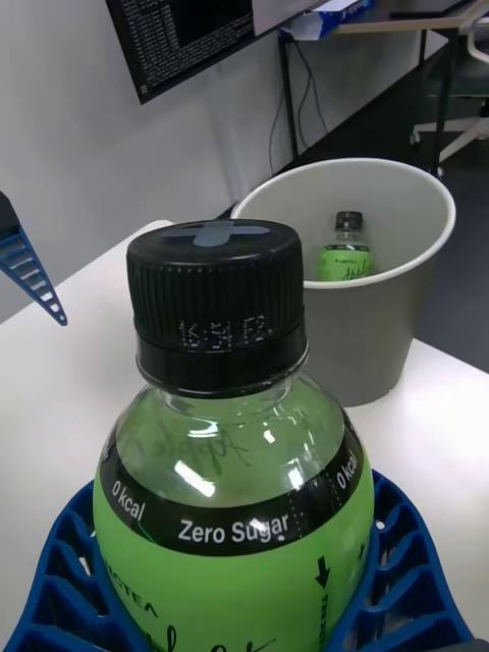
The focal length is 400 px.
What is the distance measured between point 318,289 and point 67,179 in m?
1.511

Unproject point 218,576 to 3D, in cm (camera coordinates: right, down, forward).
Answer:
(-0.5, 5.0, 8.0)

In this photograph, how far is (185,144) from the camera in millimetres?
1827

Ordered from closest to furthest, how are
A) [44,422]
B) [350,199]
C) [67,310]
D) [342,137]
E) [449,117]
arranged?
1. [350,199]
2. [44,422]
3. [67,310]
4. [449,117]
5. [342,137]

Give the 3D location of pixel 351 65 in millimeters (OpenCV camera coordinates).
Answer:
(667, -1585, 2380)

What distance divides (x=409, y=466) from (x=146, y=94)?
1.308 metres

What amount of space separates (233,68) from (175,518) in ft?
7.008

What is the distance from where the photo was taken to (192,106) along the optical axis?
1.767 meters

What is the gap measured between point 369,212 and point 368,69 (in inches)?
103.43

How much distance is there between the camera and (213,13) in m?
1.316

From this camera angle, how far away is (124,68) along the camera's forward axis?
59.39 inches

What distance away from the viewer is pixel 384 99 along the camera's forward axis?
276.1 centimetres

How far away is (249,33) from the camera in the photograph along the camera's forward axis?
1453 millimetres

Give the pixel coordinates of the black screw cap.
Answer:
(216, 307)

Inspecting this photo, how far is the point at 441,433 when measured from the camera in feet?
1.470

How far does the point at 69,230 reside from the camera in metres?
1.618

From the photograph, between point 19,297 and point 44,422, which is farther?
point 19,297

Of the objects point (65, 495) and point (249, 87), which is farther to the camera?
point (249, 87)
